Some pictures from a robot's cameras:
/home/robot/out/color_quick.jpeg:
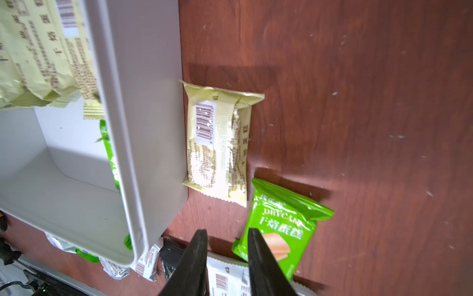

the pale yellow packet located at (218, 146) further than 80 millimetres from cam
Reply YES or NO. YES
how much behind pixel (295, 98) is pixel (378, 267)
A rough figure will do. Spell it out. Twenty millimetres
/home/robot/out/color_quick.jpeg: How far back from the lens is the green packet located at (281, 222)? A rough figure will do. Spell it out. One hundred thirteen millimetres
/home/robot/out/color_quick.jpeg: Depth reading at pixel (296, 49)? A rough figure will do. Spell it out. Ninety-one millimetres
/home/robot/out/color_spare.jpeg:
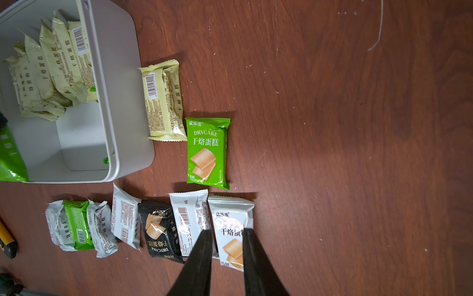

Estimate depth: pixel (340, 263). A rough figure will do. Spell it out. One hundred sixty-five millimetres
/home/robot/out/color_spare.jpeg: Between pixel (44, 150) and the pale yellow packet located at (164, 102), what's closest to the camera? The pale yellow packet located at (164, 102)
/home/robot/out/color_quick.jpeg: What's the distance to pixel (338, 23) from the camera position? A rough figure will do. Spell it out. Eighty-two millimetres
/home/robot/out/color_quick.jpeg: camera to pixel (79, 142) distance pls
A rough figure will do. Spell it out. One hundred seventy-one millimetres
